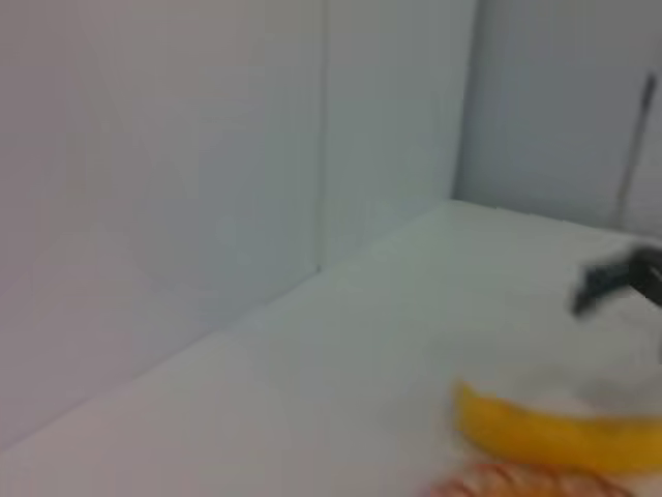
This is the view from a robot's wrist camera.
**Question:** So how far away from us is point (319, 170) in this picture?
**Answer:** 74.7cm

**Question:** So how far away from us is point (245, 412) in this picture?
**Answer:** 54.5cm

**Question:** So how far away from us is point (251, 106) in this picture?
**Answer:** 61.6cm

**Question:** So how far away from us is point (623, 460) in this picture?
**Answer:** 45.8cm

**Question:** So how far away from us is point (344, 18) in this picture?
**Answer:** 71.0cm

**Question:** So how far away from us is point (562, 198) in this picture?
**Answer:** 106.2cm

